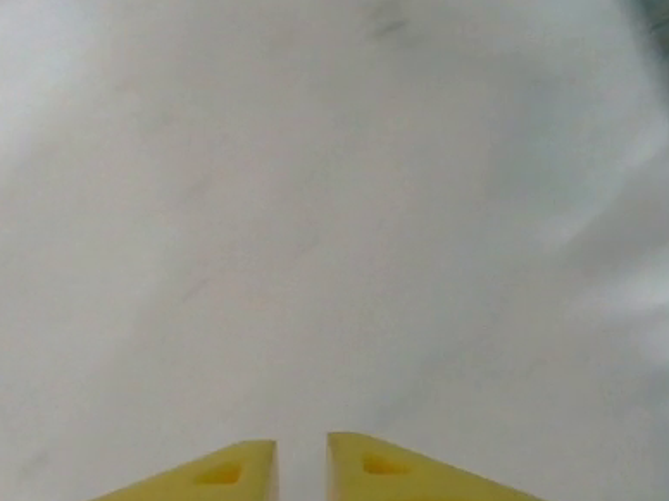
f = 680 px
The distance of the surface at (106, 405) from the surface at (606, 494) is about 13.3 cm.
Seen from the camera, the surface at (299, 31) lies at a depth of 16.9 cm.
In camera coordinates, the surface at (106, 405) has a depth of 19.0 cm.
Along the camera's viewing axis, the surface at (243, 173) is 17.5 cm out.
The scene depth at the surface at (619, 197) is 16.0 cm.
The camera is separated from the surface at (606, 494) by 16.9 cm.
